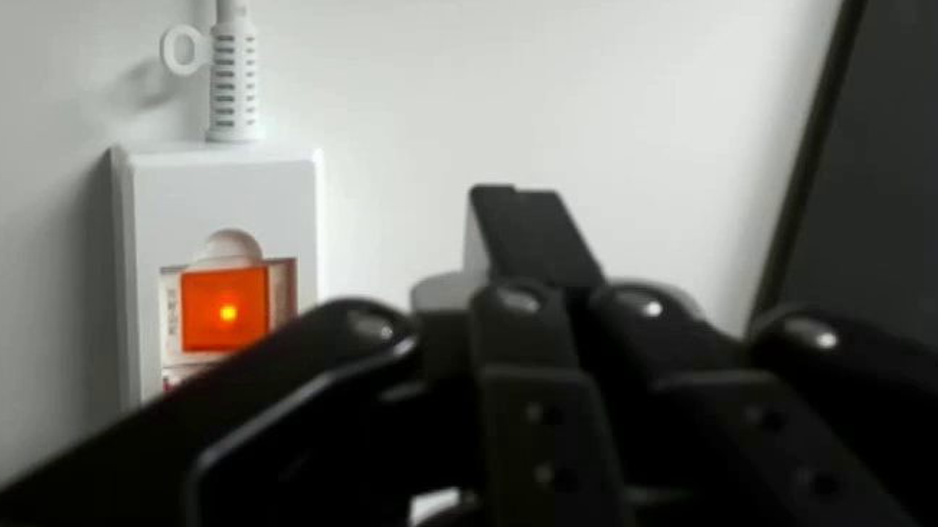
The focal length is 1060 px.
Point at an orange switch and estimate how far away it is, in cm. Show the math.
Location: (225, 293)
Endpoints: (181, 311), (266, 308)
Apparent span = sqrt((266 - 181)^2 + (311 - 308)^2) = 85 px
Actual span ≈ 2.1 cm
Distance = focal length * actual span / apparent span = 1060 * 2.1 / 85 = 26.2 cm
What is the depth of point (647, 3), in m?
0.32
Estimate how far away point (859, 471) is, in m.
0.09
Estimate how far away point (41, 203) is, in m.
0.27
